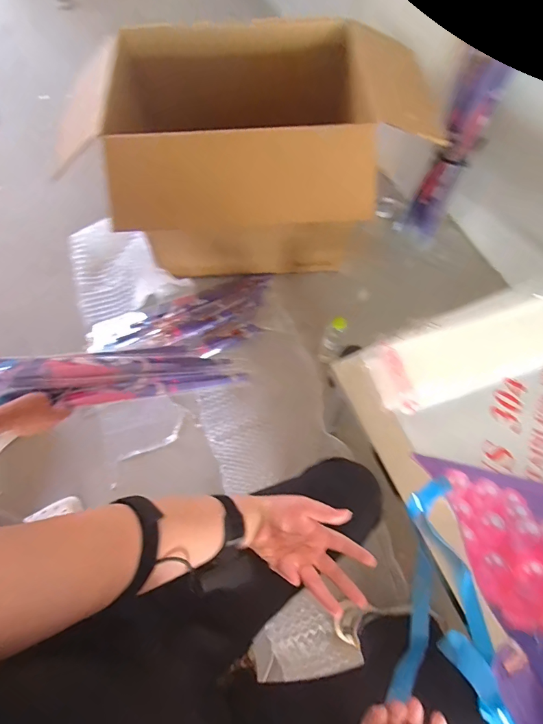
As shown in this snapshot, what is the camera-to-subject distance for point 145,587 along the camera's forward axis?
1.253ft

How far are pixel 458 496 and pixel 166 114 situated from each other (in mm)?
1202

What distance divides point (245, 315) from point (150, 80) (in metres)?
0.669

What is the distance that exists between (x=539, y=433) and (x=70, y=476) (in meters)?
1.069

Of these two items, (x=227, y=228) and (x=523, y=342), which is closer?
(x=523, y=342)

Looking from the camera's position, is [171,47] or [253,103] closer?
[171,47]

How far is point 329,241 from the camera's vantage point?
3.909 ft

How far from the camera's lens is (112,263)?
1.278m

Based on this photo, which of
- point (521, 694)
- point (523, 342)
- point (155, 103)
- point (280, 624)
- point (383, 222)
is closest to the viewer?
point (521, 694)

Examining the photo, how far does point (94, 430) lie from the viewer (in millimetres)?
1082

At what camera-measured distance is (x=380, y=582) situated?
0.927 m

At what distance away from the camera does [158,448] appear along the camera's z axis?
3.511ft

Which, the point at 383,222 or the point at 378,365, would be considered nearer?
the point at 378,365

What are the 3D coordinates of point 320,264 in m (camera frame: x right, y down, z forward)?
(0.159, -0.317, 1.254)

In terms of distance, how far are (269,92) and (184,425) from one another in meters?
1.012

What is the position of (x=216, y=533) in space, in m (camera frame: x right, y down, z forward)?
(-0.061, 0.193, 0.434)

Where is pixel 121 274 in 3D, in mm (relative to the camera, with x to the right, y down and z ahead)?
(-496, -290, 1280)

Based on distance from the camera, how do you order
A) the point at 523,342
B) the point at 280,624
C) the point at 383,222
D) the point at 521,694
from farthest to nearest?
the point at 383,222 > the point at 280,624 > the point at 523,342 > the point at 521,694

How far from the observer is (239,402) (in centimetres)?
110.8

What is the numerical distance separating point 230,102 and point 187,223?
41.5 centimetres

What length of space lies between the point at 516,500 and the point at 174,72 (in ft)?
4.080

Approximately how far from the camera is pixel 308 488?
0.605 meters

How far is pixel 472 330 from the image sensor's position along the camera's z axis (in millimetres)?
682
